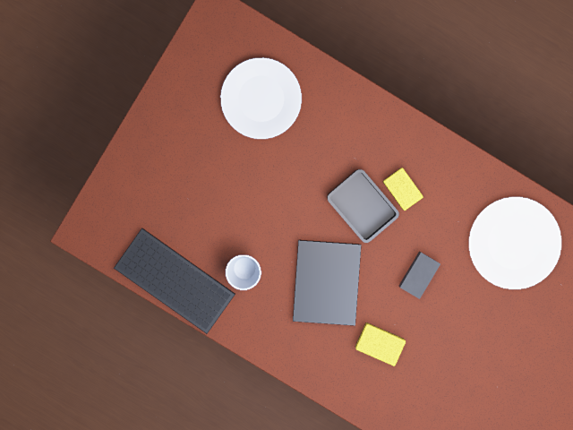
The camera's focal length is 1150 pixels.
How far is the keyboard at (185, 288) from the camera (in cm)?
301.2
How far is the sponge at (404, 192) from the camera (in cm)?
298.4
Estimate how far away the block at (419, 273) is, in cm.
301.9
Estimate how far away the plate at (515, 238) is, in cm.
303.3
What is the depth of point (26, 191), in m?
3.663
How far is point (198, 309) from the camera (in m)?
3.011
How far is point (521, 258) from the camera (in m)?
3.018
